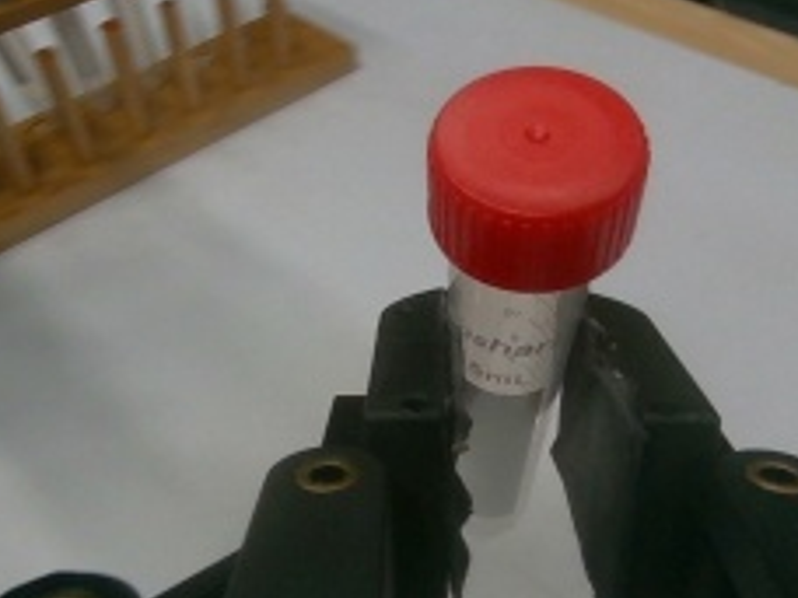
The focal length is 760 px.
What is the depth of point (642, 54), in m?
0.460
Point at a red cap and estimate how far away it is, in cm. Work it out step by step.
Location: (540, 152)
Opposite edges: (537, 68), (537, 288)
Size in the image = 288 - 68 = 220 px
Actual size ≈ 1.8 cm
Distance from the camera = focal length · actual size / size in the image = 760 · 1.8 / 220 = 6.2 cm
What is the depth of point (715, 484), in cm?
7.0
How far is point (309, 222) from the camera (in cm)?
35.7
